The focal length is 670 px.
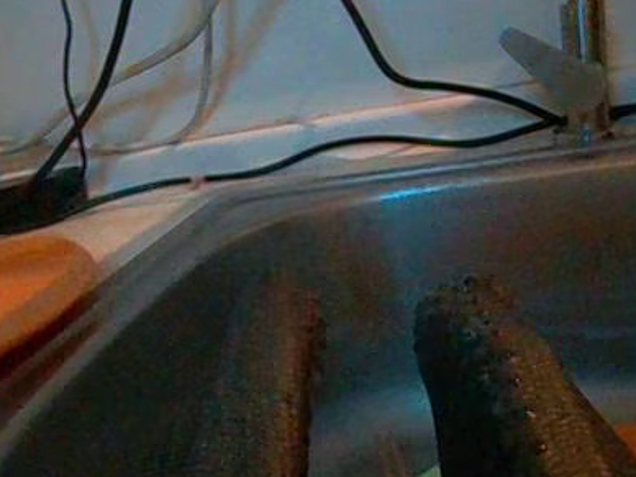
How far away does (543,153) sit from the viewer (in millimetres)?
442

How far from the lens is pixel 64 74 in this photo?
1.781 ft

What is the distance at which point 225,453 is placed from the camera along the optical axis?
6.1 centimetres

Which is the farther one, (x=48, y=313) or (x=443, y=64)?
(x=443, y=64)

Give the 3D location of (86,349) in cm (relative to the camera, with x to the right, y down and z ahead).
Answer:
(-9.5, 4.6, 26.9)

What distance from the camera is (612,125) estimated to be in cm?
45.8

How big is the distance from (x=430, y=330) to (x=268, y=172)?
45.7 cm

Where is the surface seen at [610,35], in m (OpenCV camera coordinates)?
(0.212, -0.147, 0.473)

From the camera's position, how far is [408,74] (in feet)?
1.636

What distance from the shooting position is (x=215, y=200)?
1.587 feet

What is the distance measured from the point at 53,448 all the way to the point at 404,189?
0.943 feet

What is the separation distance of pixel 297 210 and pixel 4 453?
271 millimetres

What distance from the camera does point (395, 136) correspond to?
51.4 centimetres

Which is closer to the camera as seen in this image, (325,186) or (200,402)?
(200,402)

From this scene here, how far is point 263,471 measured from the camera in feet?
0.199

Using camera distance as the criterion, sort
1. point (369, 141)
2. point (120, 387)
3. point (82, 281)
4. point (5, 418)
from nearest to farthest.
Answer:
point (5, 418), point (120, 387), point (82, 281), point (369, 141)

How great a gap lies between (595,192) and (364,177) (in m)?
0.155

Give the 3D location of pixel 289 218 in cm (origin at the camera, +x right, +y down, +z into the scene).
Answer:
(-1.9, -1.3, 43.9)

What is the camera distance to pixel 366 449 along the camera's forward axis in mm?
429

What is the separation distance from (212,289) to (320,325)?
30.1cm

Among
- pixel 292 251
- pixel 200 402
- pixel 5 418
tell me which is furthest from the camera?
pixel 292 251

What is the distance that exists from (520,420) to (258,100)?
1.605ft

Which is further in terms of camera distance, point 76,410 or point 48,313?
point 48,313
